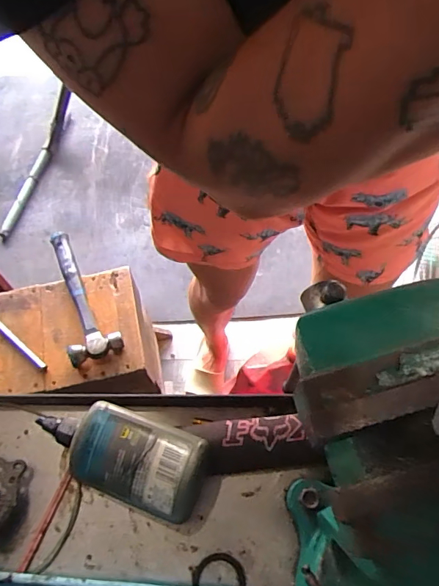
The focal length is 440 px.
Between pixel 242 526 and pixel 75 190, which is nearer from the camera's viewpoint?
pixel 242 526

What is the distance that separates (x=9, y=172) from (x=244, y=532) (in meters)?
1.808

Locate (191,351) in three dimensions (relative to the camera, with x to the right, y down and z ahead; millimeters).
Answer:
(-88, 182, 1365)

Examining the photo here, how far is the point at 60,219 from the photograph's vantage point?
164.7 centimetres

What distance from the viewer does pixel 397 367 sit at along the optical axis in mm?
190

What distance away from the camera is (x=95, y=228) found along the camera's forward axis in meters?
1.613

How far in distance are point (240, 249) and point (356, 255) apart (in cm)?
17.0

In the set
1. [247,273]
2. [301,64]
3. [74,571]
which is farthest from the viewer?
[247,273]

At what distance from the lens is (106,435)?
33.1 cm

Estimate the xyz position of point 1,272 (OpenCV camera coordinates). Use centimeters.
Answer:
(-66.2, -6.3, 132.7)

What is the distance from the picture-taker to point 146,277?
1.447m

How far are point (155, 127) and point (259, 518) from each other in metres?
0.288

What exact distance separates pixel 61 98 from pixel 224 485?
2.015m

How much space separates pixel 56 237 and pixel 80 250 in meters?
0.474

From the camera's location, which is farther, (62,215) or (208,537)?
(62,215)

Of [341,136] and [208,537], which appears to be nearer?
[341,136]

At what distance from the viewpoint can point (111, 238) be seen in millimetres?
1571

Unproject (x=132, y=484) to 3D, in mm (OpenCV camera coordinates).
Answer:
(-64, 140, 320)

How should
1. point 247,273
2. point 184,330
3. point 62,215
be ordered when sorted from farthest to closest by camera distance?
point 62,215 → point 184,330 → point 247,273

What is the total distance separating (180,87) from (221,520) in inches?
11.85

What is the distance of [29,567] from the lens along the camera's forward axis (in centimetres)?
31.9

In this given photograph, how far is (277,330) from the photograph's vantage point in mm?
1386

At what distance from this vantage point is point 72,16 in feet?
0.575
